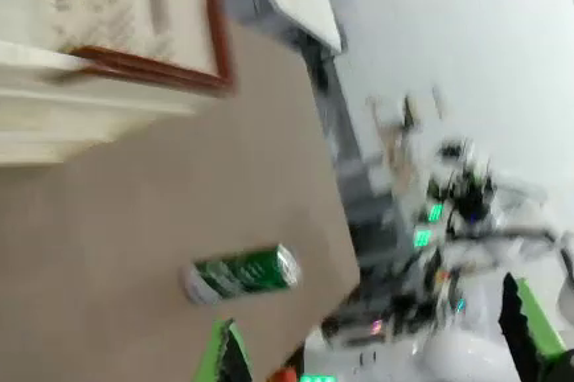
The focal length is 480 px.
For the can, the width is 4.4 centimeters.
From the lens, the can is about 50.5 centimeters away.
